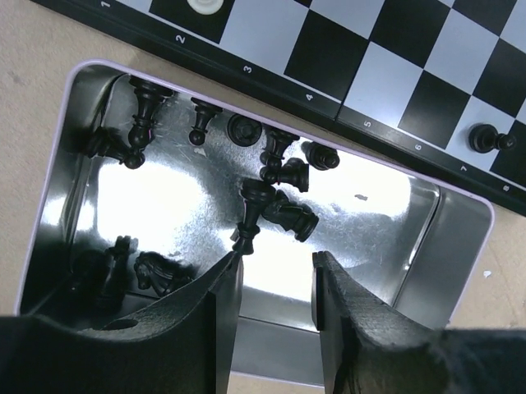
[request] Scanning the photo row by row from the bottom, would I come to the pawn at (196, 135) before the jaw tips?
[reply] No
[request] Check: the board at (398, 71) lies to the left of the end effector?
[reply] No
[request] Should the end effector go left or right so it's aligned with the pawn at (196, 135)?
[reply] Left
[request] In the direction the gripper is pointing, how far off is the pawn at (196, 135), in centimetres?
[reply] 5.6 centimetres
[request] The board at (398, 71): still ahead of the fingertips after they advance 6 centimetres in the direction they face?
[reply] Yes
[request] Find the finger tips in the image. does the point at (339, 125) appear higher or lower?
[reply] Higher
